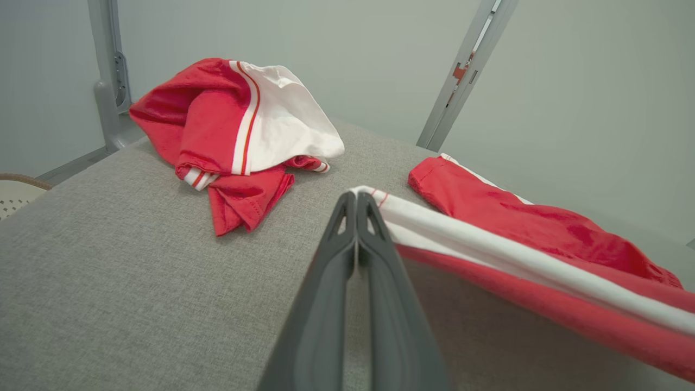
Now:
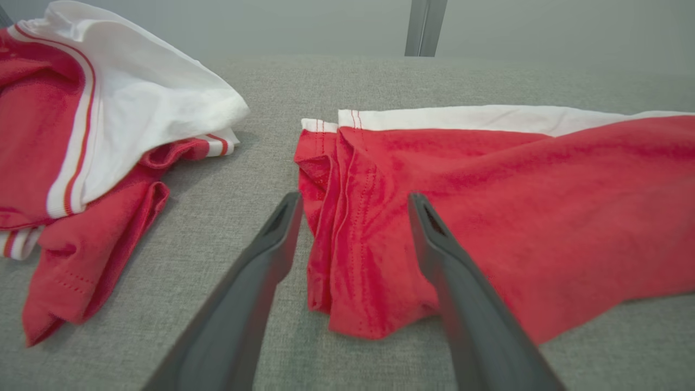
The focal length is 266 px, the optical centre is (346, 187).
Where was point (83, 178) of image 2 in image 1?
[249, 157]
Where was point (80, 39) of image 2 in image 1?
[281, 86]
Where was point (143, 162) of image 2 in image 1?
[291, 160]
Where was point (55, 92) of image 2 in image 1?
[234, 102]
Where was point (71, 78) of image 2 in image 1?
[241, 98]
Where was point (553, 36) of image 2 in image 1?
[524, 164]
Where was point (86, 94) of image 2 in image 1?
[250, 110]
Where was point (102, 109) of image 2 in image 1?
[261, 122]
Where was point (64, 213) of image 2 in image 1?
[239, 172]
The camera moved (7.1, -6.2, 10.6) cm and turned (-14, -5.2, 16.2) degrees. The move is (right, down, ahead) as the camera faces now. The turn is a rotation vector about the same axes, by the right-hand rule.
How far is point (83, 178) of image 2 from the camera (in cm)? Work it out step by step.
In image 1: (249, 157)
Lens distortion: too large to triangulate
Depth by eye ~ 14.9 cm
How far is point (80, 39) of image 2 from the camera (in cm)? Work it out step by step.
In image 1: (281, 86)
Lens distortion: too large to triangulate
Depth by eye ~ 13.9 cm
